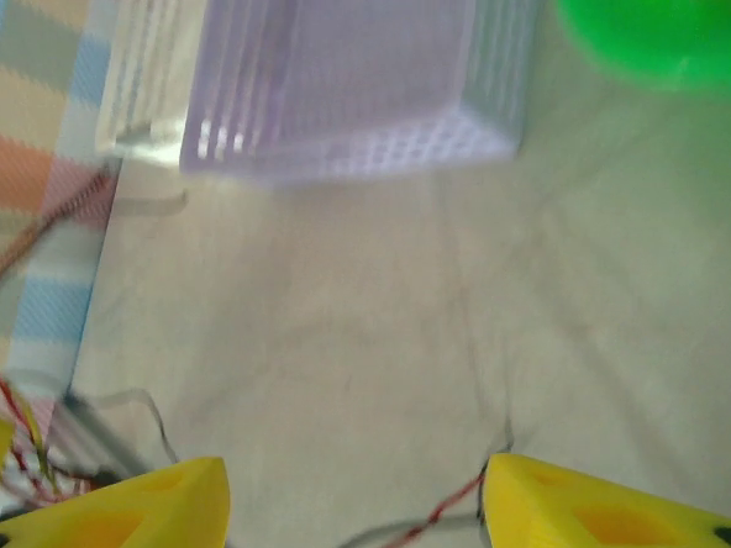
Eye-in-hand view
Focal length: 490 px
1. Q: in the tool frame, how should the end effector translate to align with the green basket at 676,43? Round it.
Jog 4 in to the right and 3 in up.
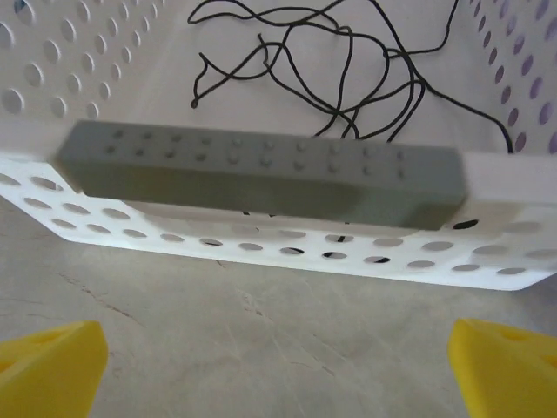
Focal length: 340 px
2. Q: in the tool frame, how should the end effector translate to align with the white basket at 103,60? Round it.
Jog 3 in to the left and 3 in up.
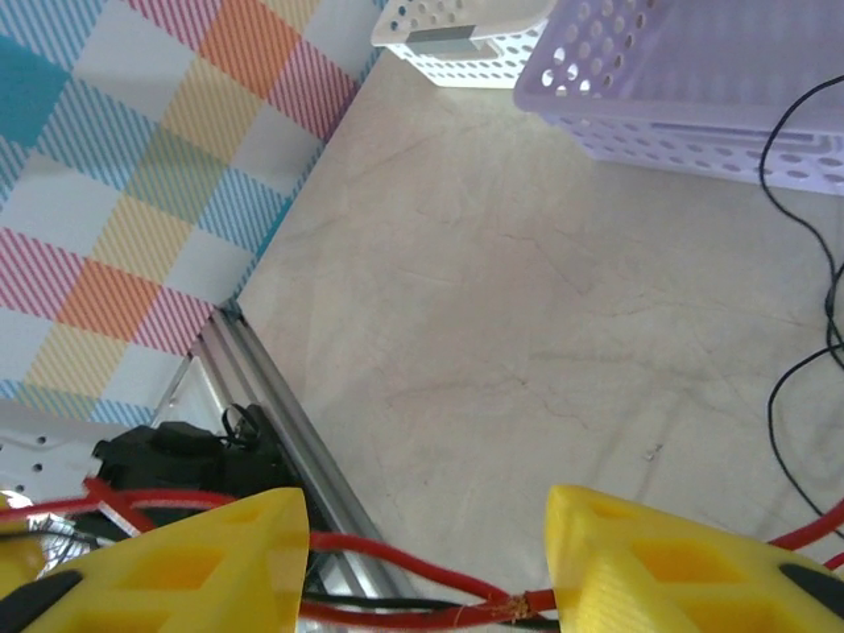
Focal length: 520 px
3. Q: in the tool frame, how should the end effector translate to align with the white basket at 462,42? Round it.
Jog 1 in to the right and 3 in up.
